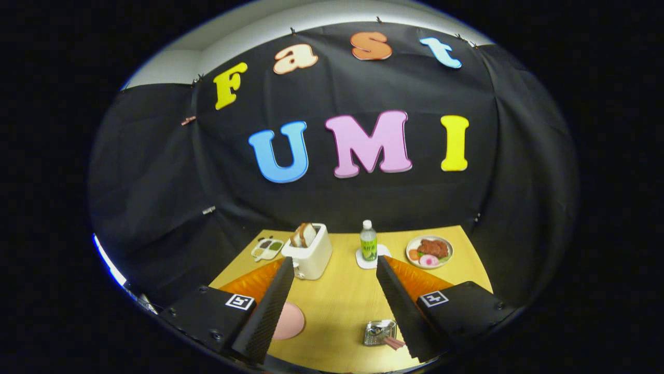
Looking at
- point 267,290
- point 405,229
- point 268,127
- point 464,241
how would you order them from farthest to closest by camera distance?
point 405,229 → point 268,127 → point 464,241 → point 267,290

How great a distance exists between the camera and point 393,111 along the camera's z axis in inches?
26.00

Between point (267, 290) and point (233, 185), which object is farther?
point (233, 185)

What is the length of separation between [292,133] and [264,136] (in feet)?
0.55

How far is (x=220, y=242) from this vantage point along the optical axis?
3.444 feet

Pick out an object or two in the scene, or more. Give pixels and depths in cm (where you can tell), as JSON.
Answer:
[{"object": "pink plate", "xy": [289, 320]}, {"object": "white toaster", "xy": [311, 250], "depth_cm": 55.7}, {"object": "yellow tabletop", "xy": [343, 302], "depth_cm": 46.4}, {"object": "white coaster", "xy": [363, 263], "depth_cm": 63.0}, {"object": "wire cutlery holder", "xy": [379, 332]}]

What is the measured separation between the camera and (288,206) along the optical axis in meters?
0.97

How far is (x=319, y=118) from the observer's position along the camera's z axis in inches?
28.83

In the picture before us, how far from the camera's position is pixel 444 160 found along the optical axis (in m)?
0.71

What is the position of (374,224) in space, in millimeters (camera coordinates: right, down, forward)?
(207, 195, 920)

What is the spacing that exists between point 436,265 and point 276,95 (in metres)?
1.14

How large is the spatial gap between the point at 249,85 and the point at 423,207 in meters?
1.26

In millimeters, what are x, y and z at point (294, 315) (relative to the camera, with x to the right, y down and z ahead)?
(-140, 456, 406)

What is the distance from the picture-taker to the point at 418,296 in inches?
2.89

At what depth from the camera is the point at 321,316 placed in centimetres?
40.9

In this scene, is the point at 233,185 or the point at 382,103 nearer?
the point at 382,103

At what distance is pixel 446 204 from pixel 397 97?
0.68m

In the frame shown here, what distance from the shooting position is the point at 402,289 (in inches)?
3.45
